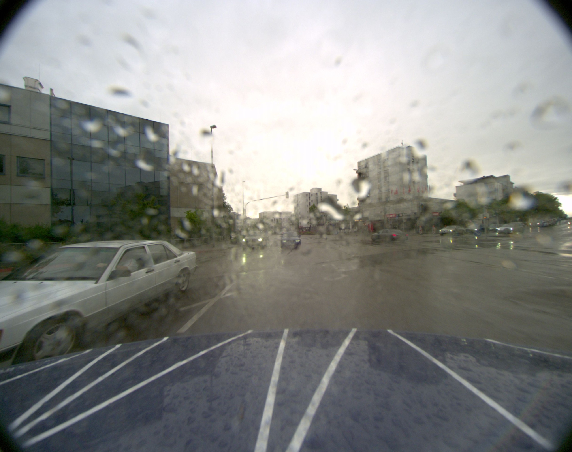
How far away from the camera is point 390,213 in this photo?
49350 mm

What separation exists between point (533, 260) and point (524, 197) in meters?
76.6

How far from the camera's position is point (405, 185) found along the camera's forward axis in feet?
185

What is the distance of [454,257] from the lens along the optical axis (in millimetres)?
11106

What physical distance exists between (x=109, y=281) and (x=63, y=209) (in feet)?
82.7

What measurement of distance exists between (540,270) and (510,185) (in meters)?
95.2

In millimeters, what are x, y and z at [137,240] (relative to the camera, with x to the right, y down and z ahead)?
(-13818, 1084, 18506)

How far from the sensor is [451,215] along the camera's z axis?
45460mm

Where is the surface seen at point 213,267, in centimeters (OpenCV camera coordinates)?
(-336, 176, 913)

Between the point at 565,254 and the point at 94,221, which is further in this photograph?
the point at 94,221

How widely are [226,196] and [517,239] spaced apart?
178 feet

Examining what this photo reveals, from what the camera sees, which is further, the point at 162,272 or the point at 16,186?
the point at 16,186

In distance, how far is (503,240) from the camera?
21.0 metres

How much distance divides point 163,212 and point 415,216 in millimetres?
47948

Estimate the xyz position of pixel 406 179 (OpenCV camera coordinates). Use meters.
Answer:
(33.72, -13.84, 56.72)

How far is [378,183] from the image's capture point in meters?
61.2

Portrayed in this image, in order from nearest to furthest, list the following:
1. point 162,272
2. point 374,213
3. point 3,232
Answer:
point 162,272, point 3,232, point 374,213

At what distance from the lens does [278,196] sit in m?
27.9

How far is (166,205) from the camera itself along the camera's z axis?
2499cm

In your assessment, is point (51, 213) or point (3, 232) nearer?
point (3, 232)

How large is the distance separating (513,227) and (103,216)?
55085mm

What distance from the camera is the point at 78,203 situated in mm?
20533

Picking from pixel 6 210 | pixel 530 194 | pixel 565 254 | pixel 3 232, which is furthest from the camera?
pixel 530 194
